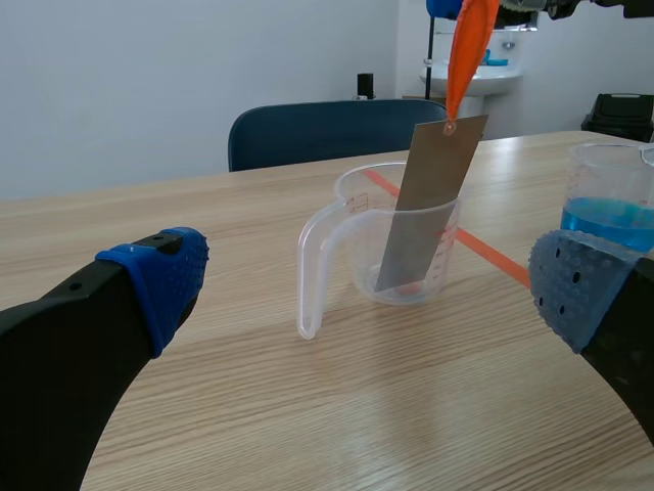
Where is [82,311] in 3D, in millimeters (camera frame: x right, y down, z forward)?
(-44, 10, 71)

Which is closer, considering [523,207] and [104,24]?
[523,207]

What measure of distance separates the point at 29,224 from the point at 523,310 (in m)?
0.521

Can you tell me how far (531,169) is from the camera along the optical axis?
0.602m

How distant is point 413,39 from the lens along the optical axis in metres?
2.610

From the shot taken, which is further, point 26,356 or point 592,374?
point 592,374

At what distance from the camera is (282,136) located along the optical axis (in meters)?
0.715

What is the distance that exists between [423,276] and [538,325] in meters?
0.086

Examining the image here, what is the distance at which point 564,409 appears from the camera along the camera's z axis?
0.216m

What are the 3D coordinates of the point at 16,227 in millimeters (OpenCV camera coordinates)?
(-357, -29, 452)

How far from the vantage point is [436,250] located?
27.3 centimetres

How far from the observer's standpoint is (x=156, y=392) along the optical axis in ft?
0.768

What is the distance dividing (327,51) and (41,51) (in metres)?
1.276

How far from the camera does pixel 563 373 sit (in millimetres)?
239

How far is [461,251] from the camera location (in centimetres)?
37.9

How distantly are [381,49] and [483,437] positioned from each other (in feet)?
8.334

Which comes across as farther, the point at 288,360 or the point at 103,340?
the point at 288,360

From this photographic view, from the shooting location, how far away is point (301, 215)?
46.5cm

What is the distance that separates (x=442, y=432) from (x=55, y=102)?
3.301ft

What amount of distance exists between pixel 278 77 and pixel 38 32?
0.874m

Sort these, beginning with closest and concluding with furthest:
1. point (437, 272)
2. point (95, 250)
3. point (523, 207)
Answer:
point (437, 272) → point (95, 250) → point (523, 207)

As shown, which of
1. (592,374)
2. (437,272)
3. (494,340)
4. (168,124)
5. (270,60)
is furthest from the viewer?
(270,60)

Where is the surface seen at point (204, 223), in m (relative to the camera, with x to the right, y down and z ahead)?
(-0.141, -0.033, 0.451)
